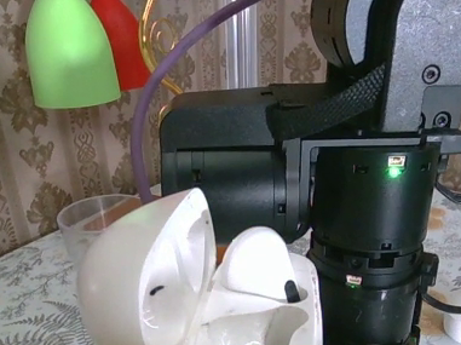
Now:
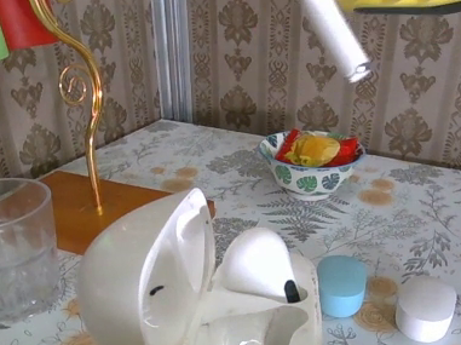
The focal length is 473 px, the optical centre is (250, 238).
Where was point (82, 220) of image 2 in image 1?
hidden
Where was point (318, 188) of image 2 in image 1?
hidden
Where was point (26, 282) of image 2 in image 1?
hidden
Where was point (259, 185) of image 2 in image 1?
hidden
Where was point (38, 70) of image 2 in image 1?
[131, 108]
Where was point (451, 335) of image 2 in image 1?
out of view
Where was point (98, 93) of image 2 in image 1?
hidden
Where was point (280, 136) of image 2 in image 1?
hidden
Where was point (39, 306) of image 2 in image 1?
hidden
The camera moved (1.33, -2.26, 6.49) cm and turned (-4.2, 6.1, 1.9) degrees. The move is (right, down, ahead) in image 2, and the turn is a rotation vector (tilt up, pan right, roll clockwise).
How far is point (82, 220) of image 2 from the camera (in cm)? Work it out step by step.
Match in image 1: hidden, so can't triangulate
Depth: about 47.2 cm
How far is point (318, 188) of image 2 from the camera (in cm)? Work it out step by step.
Match in image 1: hidden, so can't triangulate
Depth: about 51.9 cm
